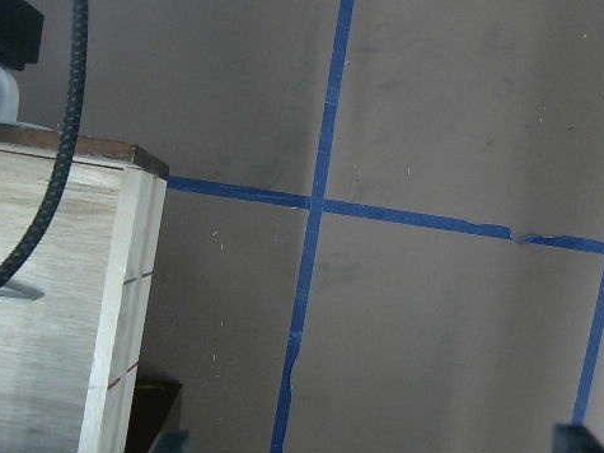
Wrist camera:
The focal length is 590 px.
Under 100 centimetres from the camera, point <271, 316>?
yes
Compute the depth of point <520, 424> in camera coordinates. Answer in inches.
18.2 inches
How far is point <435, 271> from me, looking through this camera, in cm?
44.7 centimetres
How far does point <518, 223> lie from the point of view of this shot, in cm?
44.3 centimetres
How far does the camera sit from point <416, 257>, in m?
0.445 metres
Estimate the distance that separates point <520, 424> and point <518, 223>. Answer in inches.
6.3 inches
